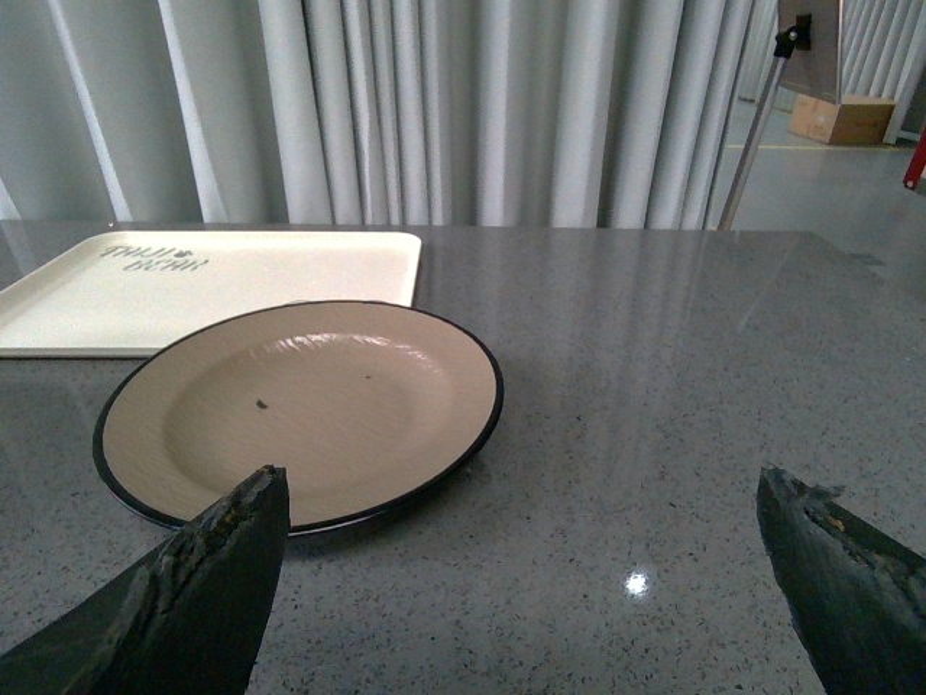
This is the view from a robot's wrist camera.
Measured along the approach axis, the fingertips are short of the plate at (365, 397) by 23.2 centimetres.
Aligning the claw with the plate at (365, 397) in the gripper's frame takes 7.2 centimetres left and 14.0 centimetres down.
